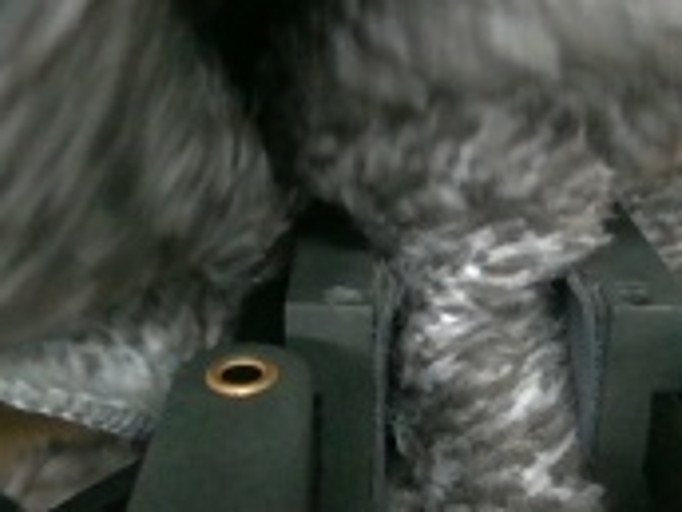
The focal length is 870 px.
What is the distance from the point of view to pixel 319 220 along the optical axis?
0.289ft

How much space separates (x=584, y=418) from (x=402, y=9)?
4.0 centimetres

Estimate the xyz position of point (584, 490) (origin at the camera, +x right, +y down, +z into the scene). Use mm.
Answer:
(22, 21, 79)

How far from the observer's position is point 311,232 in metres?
0.09

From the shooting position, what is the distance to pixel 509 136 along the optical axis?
0.08 m

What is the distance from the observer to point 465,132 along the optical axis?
78 millimetres

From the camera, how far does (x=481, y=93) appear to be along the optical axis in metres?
0.08

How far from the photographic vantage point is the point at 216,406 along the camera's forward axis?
67mm

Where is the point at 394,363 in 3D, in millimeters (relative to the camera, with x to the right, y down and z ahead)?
(5, 10, 83)

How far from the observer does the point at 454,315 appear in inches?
3.15

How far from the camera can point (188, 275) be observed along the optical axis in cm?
9.0

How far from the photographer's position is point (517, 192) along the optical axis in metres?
0.08

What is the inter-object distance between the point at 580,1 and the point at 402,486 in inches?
1.89

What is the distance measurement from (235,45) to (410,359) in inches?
1.34

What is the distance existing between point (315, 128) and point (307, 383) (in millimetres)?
26

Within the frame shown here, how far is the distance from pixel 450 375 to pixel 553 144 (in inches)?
0.91

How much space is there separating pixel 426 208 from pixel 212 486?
34 mm

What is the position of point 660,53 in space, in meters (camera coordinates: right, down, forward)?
(0.028, -0.017, 0.072)
